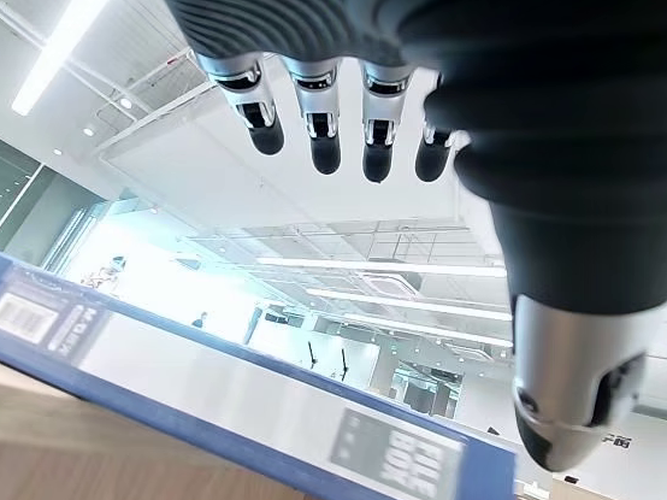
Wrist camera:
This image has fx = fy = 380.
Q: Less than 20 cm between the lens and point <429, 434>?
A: yes
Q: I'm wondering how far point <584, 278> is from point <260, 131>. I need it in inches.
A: 5.8 in
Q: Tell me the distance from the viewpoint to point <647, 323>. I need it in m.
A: 0.066 m
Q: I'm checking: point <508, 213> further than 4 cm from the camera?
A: yes
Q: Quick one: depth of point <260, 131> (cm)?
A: 17.3 cm
